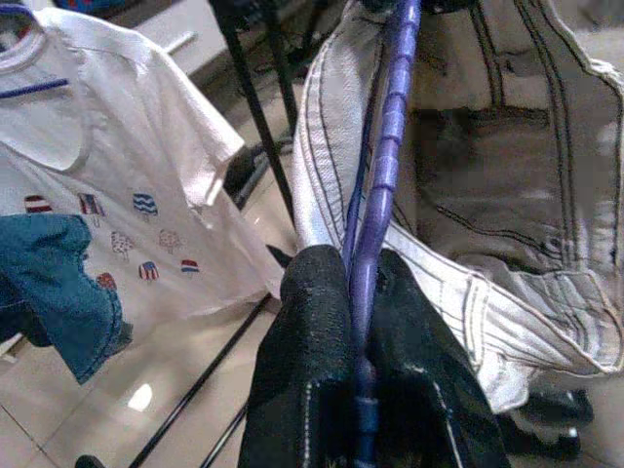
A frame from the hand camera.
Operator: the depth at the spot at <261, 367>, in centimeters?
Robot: Depth: 6.8 cm.
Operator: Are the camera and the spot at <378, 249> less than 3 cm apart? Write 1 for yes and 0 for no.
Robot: 0
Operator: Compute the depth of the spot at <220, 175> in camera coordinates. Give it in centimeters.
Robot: It's roughly 49.1 cm from the lens.
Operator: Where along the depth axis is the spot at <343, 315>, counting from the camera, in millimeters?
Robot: Estimated at 69 mm.
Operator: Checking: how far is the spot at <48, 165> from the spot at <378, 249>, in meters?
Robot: Roughly 0.551 m.
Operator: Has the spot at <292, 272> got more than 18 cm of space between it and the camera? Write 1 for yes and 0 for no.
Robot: 0
